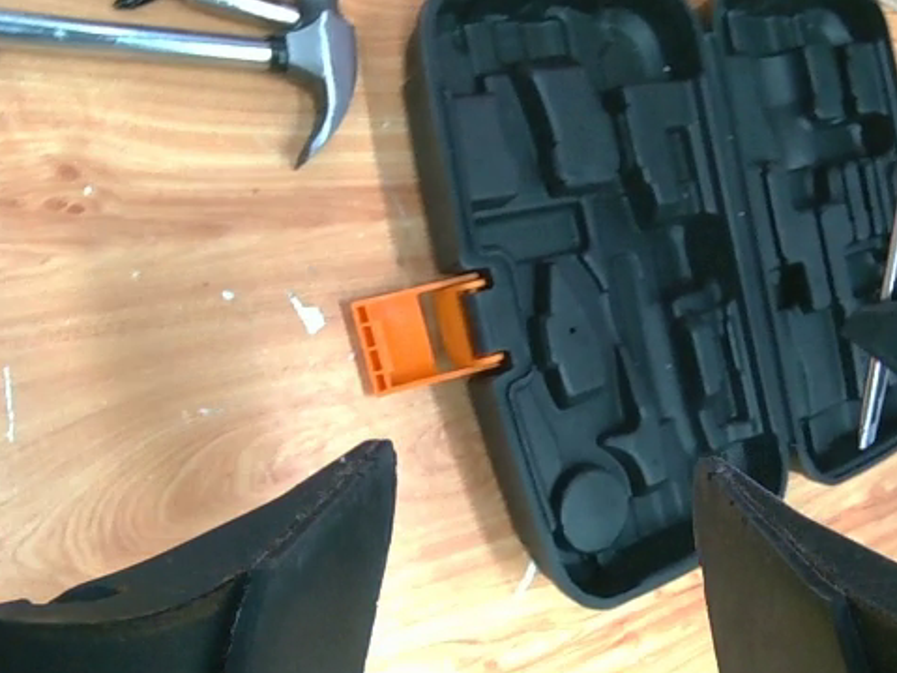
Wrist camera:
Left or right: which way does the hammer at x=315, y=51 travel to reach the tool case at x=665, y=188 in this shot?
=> Right
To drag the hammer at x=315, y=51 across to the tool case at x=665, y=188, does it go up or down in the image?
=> Down
